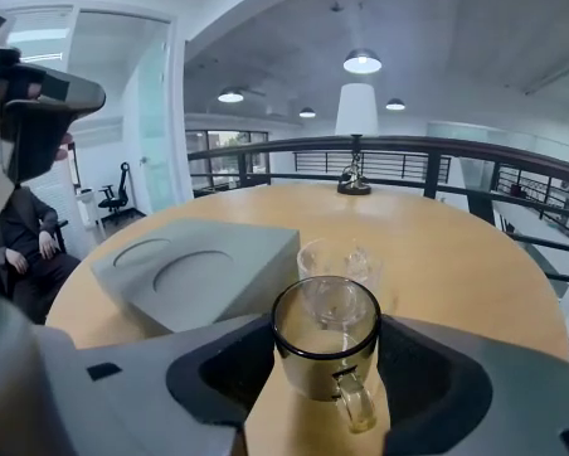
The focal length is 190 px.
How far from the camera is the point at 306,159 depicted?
21.567ft

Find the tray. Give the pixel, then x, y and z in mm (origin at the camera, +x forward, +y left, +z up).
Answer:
(197, 273), at (179, 84, -43)

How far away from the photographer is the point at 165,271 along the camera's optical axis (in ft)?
0.610

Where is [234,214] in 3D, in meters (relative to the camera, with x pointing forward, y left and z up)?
(0.508, 0.131, 0.034)

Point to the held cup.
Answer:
(325,338)

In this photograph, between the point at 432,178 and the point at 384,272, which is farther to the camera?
the point at 432,178

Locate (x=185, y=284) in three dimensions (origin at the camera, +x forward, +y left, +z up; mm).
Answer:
(165, 90, -49)

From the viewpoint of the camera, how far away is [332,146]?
0.949 meters

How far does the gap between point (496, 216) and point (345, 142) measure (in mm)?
5664

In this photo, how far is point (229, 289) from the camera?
15.6 cm

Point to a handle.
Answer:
[355, 403]

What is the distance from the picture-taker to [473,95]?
268.0 cm

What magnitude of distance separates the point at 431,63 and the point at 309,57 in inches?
111.43

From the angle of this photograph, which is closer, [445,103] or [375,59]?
[375,59]

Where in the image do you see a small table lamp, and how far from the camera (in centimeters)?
(355, 129), 53.1 centimeters

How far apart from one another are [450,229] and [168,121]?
2075 millimetres

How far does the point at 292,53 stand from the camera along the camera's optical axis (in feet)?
10.722

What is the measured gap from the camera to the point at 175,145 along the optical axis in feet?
5.312

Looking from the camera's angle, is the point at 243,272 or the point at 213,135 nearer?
the point at 243,272

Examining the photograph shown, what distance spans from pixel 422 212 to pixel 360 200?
0.192 meters

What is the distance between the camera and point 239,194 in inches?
29.27
